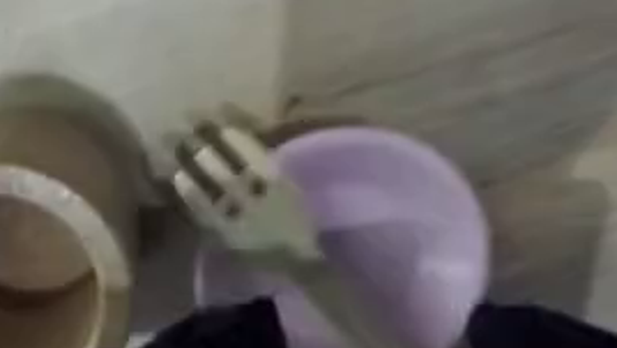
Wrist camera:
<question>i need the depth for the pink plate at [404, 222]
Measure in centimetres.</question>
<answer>around 23.1 centimetres</answer>
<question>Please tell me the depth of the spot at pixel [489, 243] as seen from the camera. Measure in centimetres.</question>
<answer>around 24.5 centimetres</answer>
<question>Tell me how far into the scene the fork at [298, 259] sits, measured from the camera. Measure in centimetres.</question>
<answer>around 21.9 centimetres</answer>
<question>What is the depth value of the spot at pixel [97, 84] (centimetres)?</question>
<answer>around 21.3 centimetres</answer>
